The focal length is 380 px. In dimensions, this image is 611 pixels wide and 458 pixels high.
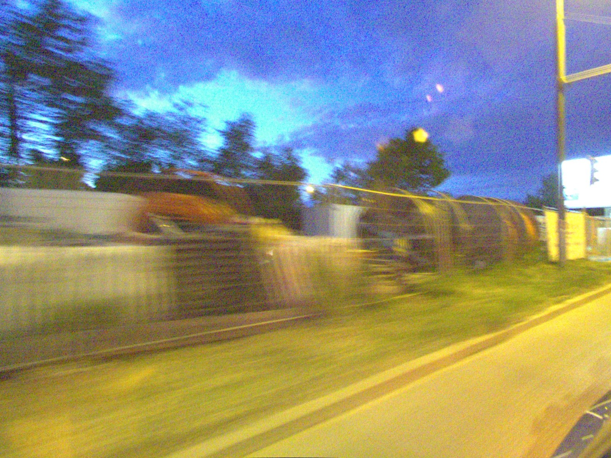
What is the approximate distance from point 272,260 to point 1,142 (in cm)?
1396

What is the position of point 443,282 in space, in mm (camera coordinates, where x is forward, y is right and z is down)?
(7626, 2742, 1026)

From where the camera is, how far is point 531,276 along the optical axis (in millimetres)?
9391

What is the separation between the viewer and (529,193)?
49.3 metres

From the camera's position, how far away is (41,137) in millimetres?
12887

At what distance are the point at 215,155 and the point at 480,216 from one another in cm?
1348

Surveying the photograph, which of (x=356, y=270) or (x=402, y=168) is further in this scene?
(x=402, y=168)

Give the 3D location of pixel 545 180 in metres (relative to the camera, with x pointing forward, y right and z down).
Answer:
(50.47, 31.28, -6.12)

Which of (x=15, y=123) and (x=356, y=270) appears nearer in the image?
(x=356, y=270)

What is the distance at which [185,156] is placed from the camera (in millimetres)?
18186

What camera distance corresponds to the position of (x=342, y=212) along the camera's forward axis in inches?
796

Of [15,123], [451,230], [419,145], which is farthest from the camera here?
[419,145]

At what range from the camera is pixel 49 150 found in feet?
45.2

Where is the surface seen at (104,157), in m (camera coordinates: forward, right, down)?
(14.82, -8.02, -2.75)

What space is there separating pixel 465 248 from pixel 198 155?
13110 mm

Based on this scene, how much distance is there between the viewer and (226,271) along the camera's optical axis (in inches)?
198

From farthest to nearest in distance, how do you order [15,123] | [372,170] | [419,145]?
[419,145] → [372,170] → [15,123]

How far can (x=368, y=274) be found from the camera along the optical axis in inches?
271

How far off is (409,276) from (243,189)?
50.2 ft

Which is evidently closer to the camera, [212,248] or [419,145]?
[212,248]

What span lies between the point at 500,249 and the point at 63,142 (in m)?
16.0

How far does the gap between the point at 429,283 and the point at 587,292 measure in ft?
11.1

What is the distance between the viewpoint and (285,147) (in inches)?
861
